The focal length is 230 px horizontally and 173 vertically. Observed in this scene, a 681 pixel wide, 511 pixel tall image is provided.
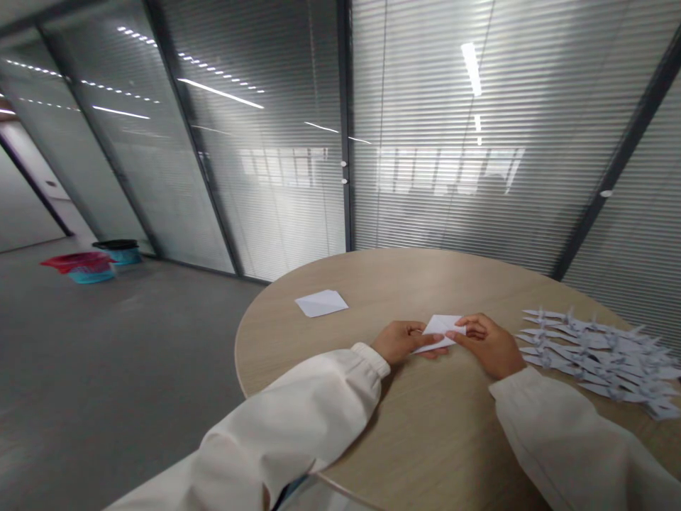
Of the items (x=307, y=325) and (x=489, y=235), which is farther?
(x=489, y=235)

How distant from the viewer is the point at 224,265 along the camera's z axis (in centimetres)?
252.9

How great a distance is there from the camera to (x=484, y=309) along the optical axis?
1.499 ft

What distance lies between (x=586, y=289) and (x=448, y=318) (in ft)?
3.515

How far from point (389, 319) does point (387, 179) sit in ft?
26.825

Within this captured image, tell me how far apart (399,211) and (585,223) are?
0.828m

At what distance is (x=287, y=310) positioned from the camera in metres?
0.523

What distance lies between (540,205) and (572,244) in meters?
0.277

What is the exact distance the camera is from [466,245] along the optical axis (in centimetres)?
109.4

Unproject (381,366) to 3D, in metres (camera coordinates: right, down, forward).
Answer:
(0.054, 0.190, 0.286)

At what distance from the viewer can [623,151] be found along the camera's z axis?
1.980ft

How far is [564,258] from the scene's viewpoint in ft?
2.827

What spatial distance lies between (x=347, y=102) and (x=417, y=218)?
2.468 ft

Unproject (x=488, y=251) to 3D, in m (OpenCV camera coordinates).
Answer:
(0.763, -0.028, 1.044)

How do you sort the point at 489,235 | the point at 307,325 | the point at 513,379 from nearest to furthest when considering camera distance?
the point at 513,379 → the point at 307,325 → the point at 489,235

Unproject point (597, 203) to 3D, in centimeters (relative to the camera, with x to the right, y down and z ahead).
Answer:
(100.6, -27.6, 70.7)

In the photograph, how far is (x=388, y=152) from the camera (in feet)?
22.980

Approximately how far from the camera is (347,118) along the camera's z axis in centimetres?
108.3

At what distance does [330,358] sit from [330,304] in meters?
0.233

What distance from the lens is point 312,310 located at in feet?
1.671

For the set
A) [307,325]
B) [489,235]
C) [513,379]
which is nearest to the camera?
[513,379]

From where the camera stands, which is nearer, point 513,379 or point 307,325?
point 513,379
